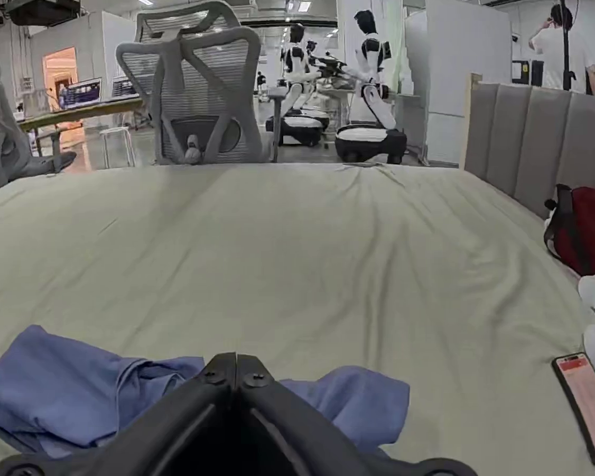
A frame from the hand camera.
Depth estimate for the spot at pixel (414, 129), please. 3166 millimeters
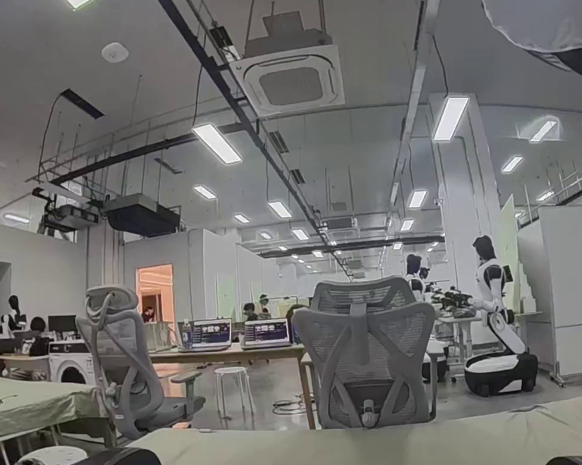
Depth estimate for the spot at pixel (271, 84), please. 3396 millimeters
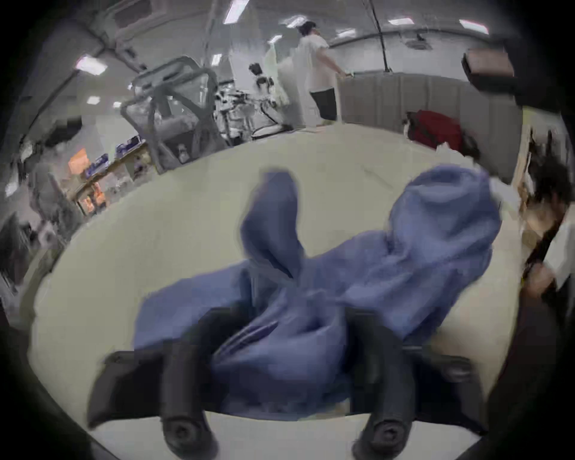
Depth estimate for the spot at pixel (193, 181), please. 466 millimeters
